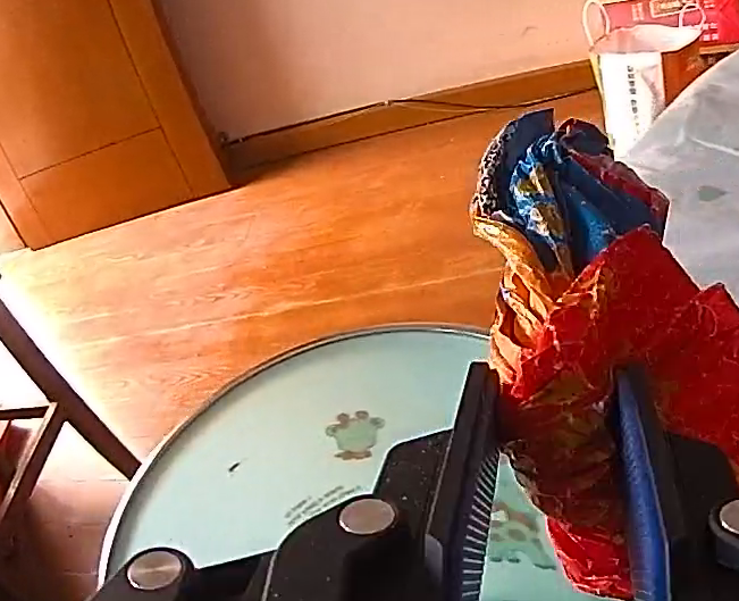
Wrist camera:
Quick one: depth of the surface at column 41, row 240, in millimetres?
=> 2075
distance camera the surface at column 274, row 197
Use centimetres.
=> 176.6
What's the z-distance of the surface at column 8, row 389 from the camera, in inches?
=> 55.9
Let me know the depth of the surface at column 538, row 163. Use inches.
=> 6.0
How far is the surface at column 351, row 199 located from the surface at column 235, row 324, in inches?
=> 16.6
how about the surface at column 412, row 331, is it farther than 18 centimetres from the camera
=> yes
